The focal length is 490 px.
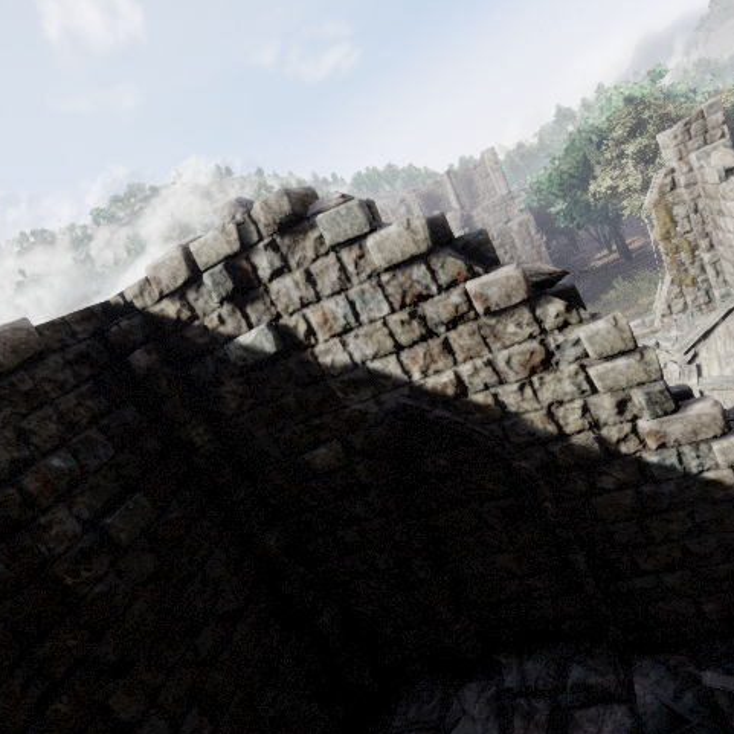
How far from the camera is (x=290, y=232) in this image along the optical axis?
5403mm

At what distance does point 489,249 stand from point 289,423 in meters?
3.24

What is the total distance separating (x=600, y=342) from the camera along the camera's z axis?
490 cm

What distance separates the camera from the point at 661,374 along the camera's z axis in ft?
16.0

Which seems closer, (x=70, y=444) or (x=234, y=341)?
(x=70, y=444)

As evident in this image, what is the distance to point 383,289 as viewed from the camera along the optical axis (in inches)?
210

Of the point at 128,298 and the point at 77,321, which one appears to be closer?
the point at 77,321

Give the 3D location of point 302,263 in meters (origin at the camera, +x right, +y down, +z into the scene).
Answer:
(-0.70, -1.19, 5.49)

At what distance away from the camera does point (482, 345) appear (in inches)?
208

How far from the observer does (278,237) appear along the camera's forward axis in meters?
5.46

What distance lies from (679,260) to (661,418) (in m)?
10.1

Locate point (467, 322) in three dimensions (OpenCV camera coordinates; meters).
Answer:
(1.11, -0.50, 5.24)

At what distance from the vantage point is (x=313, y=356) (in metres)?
5.87

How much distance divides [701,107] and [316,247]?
38.7ft

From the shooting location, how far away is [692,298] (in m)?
13.0

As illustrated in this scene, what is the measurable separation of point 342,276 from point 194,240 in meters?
1.94

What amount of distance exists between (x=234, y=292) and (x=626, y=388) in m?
4.48

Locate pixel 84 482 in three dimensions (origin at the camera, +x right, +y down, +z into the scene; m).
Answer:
(-2.81, 1.14, 5.22)

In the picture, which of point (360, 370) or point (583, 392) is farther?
point (360, 370)

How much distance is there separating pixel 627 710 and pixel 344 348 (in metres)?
5.35

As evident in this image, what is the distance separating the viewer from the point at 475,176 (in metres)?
51.2

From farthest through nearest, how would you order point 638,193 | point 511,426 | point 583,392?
point 638,193 → point 511,426 → point 583,392

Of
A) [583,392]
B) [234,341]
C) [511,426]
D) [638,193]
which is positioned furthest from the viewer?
[638,193]
